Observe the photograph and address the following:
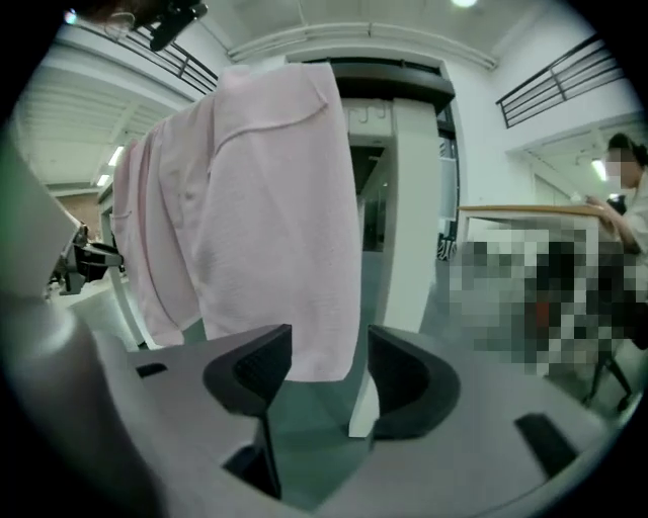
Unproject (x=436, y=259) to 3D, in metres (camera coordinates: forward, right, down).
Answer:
(2.333, 1.941, 0.115)

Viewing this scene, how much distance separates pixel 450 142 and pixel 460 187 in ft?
3.268

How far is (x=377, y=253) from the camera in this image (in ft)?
8.877

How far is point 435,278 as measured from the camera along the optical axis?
1.583m

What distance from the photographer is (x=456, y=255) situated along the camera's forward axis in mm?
2126

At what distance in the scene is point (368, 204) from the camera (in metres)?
2.647

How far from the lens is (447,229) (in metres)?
2.607

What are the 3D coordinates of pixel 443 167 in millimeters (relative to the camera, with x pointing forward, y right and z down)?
(2269, 2264, -1648)

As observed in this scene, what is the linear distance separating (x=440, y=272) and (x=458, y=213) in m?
1.542

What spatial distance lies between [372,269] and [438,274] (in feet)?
2.959

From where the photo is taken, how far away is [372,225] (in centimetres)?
271.9

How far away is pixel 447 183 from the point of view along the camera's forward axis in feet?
7.653

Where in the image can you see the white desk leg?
(405, 254)

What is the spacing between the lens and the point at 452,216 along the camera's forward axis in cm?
246.0
